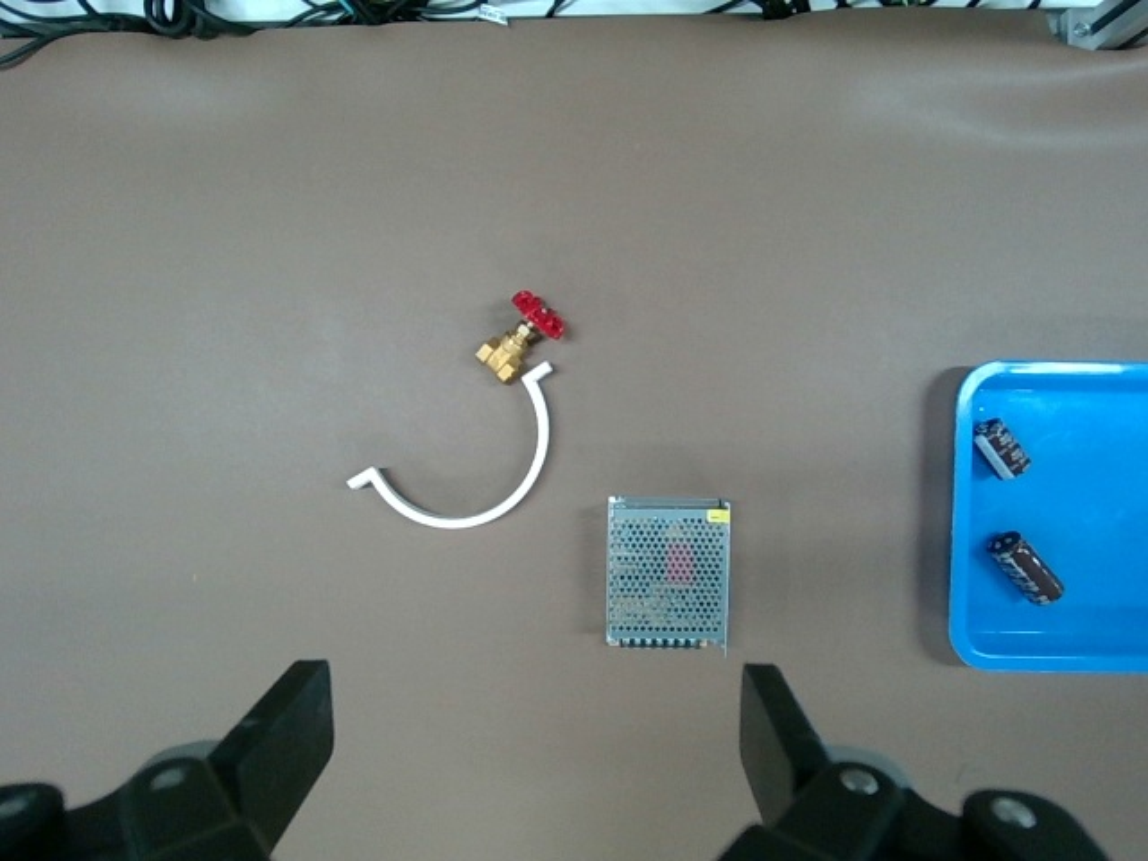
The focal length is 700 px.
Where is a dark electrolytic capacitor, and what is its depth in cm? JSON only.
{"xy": [1014, 555], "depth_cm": 58.4}
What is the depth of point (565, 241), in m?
0.604
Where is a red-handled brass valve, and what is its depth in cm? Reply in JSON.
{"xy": [504, 354], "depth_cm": 58.2}
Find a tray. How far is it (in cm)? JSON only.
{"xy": [1078, 413], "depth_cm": 60.7}
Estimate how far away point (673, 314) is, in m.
0.606
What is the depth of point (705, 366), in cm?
60.8
